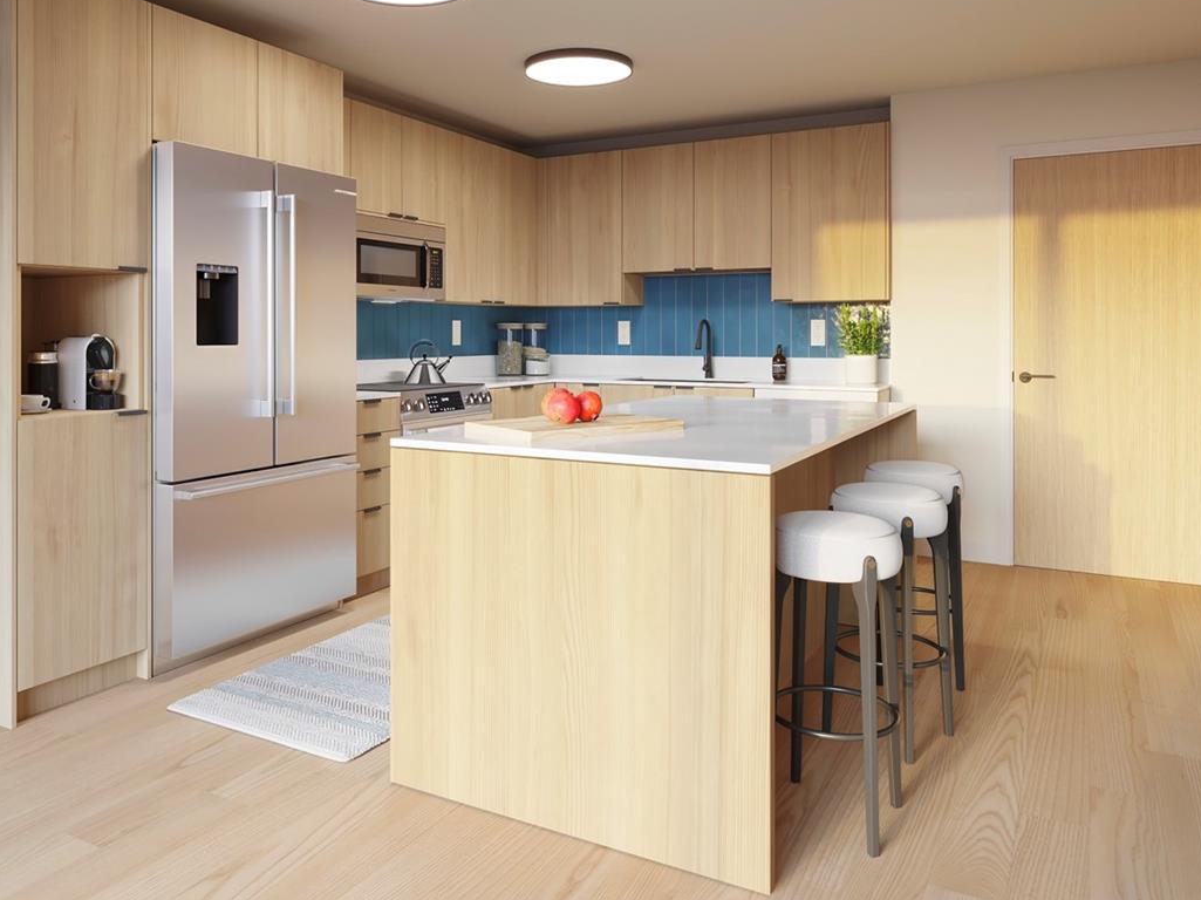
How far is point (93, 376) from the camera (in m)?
3.148
